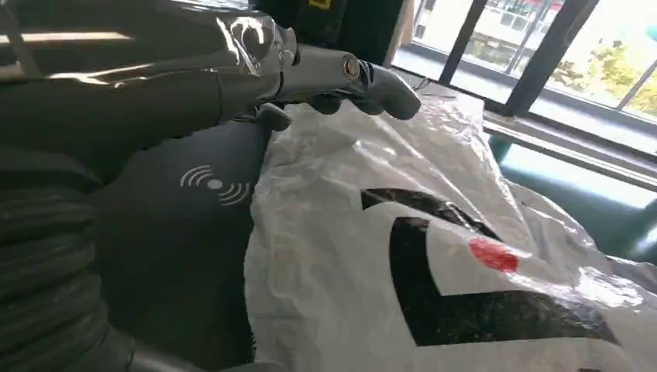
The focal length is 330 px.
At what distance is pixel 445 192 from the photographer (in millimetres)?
193

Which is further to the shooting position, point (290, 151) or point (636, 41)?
point (636, 41)

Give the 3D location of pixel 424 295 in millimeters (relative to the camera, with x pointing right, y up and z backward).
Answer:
(35, -41, -126)

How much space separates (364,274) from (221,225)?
137mm

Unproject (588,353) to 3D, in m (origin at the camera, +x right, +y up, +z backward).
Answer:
(0.086, -0.056, -0.111)

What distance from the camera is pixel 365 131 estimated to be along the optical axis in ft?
0.711

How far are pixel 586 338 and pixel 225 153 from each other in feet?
0.927

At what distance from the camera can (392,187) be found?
0.172 meters

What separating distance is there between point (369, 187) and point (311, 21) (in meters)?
0.244

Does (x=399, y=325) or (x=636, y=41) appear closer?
(x=399, y=325)

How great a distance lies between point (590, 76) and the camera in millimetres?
2390

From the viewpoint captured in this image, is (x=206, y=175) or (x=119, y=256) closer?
(x=119, y=256)

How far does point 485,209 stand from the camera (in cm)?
21.0

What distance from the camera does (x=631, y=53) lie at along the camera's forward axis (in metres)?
2.254

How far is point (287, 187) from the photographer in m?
0.177

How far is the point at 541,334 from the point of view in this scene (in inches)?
4.50

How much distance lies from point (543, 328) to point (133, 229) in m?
0.232

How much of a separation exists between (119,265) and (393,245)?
16.3 centimetres

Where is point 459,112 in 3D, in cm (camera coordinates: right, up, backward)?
(11.7, 7.0, -30.9)

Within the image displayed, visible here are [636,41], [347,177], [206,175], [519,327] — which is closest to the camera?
[519,327]

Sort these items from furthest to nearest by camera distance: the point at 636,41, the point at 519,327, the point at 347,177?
the point at 636,41 > the point at 347,177 > the point at 519,327

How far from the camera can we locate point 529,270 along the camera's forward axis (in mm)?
135

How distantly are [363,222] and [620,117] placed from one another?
10.496 feet
